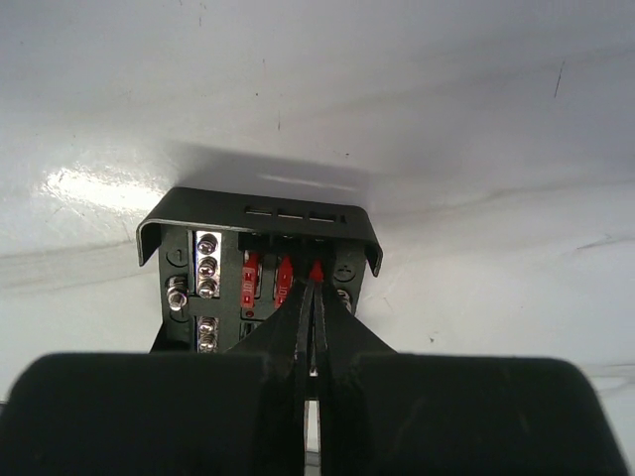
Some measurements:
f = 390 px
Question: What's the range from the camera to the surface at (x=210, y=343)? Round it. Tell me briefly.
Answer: The surface at (x=210, y=343) is at a depth of 0.17 meters.

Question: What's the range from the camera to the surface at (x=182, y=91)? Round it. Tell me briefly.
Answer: The surface at (x=182, y=91) is at a depth of 0.14 meters.

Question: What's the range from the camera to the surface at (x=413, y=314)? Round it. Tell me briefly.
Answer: The surface at (x=413, y=314) is at a depth of 0.20 meters.

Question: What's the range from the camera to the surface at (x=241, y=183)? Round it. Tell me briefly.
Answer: The surface at (x=241, y=183) is at a depth of 0.16 meters.

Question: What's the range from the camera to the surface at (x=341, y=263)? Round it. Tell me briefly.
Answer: The surface at (x=341, y=263) is at a depth of 0.15 meters.

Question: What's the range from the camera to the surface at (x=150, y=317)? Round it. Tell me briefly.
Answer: The surface at (x=150, y=317) is at a depth of 0.19 meters.

